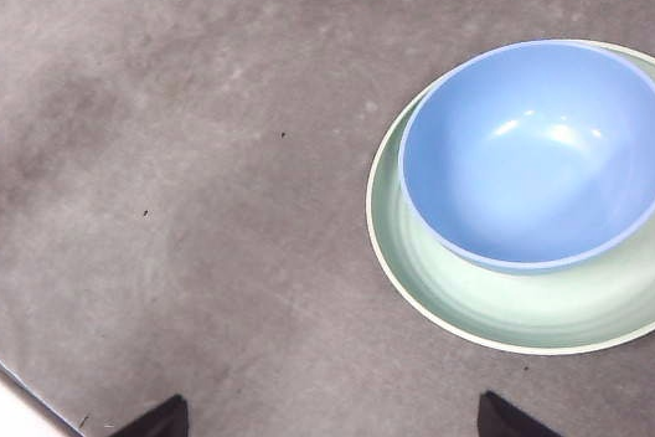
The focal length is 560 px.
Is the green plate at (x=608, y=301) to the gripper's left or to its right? right
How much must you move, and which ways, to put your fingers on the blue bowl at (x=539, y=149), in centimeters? right: 13, up: 2, forward: 26
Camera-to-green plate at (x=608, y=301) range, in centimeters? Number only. 31
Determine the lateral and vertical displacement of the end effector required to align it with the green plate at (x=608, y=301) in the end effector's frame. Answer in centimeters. right: 15, down: 5
